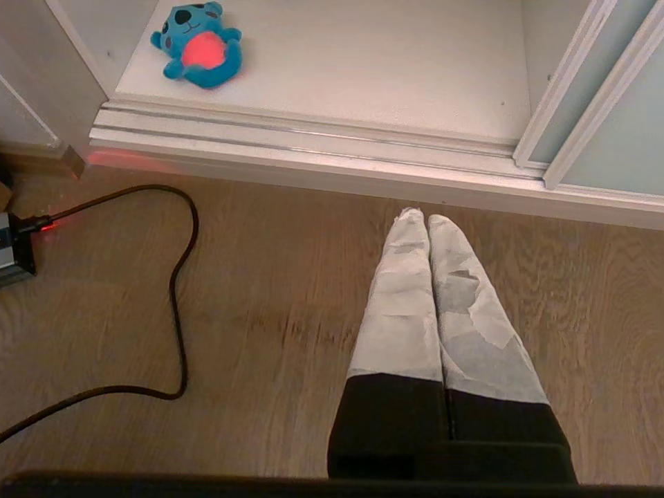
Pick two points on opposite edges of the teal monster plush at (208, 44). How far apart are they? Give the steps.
Real size ~ 13.9 cm
Opposite edges: (164, 50), (239, 41)
Size in the image = sqrt((239 - 164)**2 + (50 - 41)**2) = 76 px
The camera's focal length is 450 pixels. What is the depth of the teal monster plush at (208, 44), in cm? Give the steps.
Depth = focal length * real size / size in the image = 450 * 13.9 / 76 = 82.3 cm
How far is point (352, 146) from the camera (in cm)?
78.6
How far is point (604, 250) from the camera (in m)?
0.818
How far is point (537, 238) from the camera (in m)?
0.818
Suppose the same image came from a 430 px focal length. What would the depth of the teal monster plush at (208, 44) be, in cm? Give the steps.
Depth = focal length * real size / size in the image = 430 * 13.9 / 76 = 78.6 cm
